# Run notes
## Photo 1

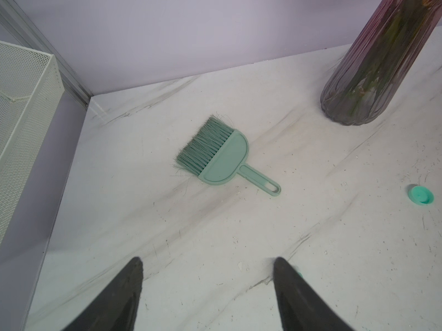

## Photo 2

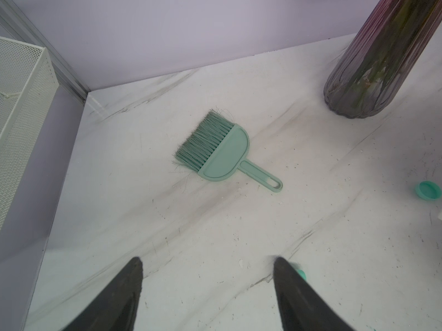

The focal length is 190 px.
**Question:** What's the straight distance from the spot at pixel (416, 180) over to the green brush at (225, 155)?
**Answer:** About 29.3 cm

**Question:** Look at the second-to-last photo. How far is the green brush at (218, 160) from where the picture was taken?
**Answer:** About 35.4 cm

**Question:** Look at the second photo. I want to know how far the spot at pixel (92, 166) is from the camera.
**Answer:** About 38.0 cm

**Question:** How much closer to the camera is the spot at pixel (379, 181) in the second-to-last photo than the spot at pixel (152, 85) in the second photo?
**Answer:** 14.3 cm

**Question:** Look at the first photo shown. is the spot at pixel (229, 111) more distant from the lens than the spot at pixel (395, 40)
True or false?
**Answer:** True

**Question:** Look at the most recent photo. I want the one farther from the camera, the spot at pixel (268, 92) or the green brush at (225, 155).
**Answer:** The spot at pixel (268, 92)

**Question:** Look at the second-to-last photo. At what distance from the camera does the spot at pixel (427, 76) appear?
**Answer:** About 39.2 cm

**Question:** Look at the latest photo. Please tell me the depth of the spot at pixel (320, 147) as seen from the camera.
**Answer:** About 33.7 cm

